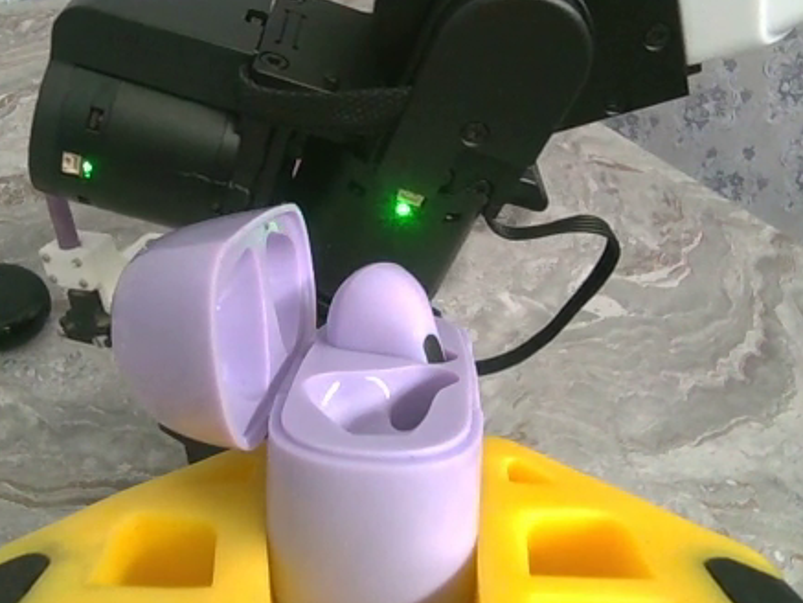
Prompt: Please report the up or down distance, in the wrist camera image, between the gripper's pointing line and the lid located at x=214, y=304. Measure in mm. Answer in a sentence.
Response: On the wrist cam picture, the lid located at x=214, y=304 is away from where the fingers aim, vertically, by 34 mm up.

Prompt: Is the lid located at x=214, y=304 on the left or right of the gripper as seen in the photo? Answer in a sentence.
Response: With respect to the fingers, the lid located at x=214, y=304 is located on the left.

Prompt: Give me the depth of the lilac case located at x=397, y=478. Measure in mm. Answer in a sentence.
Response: The depth of the lilac case is 61 mm.

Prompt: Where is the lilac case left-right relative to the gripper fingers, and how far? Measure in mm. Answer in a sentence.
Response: The lateral offset of the lilac case from the gripper fingertips is 2 mm right.

